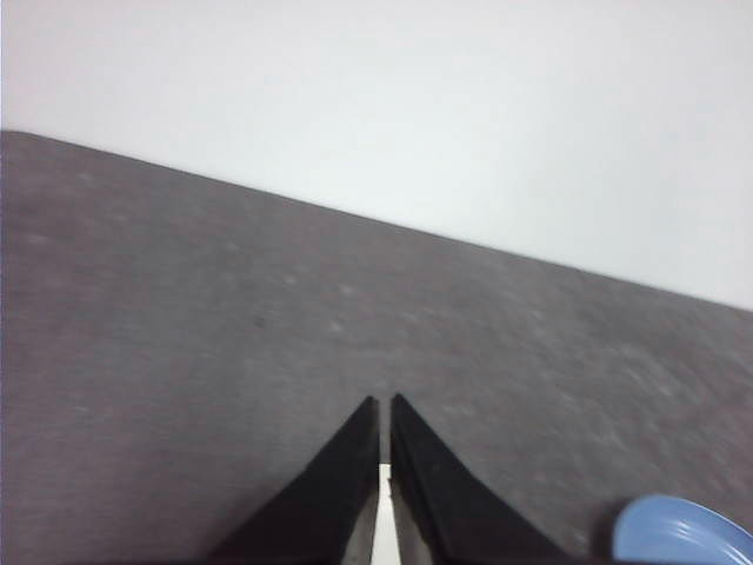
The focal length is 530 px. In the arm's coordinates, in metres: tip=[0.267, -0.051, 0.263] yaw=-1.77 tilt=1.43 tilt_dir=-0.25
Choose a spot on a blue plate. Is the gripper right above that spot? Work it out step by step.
Blue plate: pixel (660, 529)
Going straight down, the gripper lands: below the picture
Gap right in the picture ≈ 0.318 m
Gap up in the picture ≈ 0.201 m
Picture right, in the arm's axes = (cos(yaw), sin(yaw)) = (cos(-1.77), sin(-1.77)) = (-0.198, -0.980)
Picture up, in the arm's axes = (-sin(yaw), cos(yaw)) = (0.980, -0.198)
Move = gap right × picture right + gap up × picture up = 0.318 × (-0.198, -0.980) + 0.201 × (0.980, -0.198) = (0.134, -0.351) m
Target = tip + move = (0.267, -0.051) + (0.134, -0.351) = (0.401, -0.402) m
Length of the move = √(0.134² + (-0.351)²) = 0.376 m
Lined up (within 0.02 m)? 0.376 ≥ 0.02, so no
